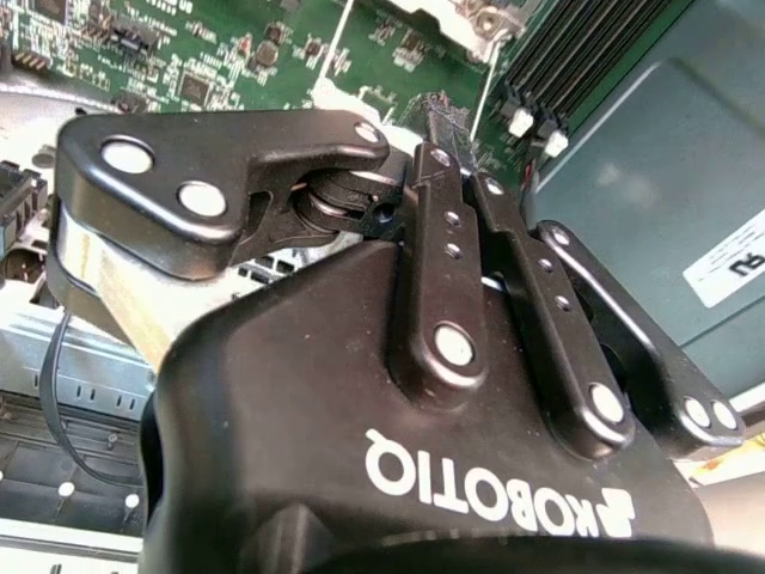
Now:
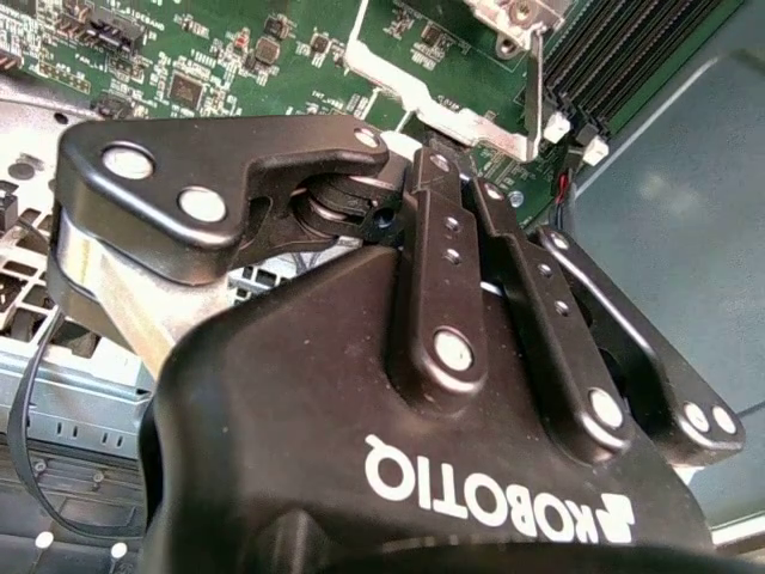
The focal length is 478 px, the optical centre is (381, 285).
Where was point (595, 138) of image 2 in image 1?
[555, 132]
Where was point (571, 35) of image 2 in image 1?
[533, 42]
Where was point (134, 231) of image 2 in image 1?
on the gripper
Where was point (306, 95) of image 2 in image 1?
[302, 93]
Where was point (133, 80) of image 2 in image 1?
[148, 79]
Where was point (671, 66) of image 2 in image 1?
[621, 69]
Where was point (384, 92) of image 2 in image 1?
[370, 91]
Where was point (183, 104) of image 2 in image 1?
[192, 101]
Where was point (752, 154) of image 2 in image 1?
[681, 146]
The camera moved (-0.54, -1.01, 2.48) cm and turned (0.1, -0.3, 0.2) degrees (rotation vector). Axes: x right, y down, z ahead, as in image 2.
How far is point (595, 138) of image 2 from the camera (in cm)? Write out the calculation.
Match in image 1: (555, 132)
Lens distortion: small
Without the rotation = (555, 132) rotated by (-0.1, 0.3, -0.2) degrees = (557, 132)
Disparity in x = 557 - 595 = -38 px
Pixels from centre = 557 - 381 = 176 px
Depth = (focal length * move right - pixels from centre * move ahead) / disparity = (478 * (-0.54) - 176 * 2.48) / (-38) = (-258.12 - 436.48) / (-38) = -694.6 / (-38) = 18.3 cm
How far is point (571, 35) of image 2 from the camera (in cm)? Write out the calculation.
Match in image 1: (533, 42)
Lens distortion: small
Without the rotation = (533, 42) rotated by (-0.1, 0.3, -0.2) degrees = (535, 42)
Disparity in x = 535 - 571 = -36 px
Pixels from centre = 535 - 381 = 154 px
Depth = (focal length * move right - pixels from centre * move ahead) / disparity = (478 * (-0.54) - 154 * 2.48) / (-36) = (-258.12 - 381.92) / (-36) = -640.04 / (-36) = 17.8 cm
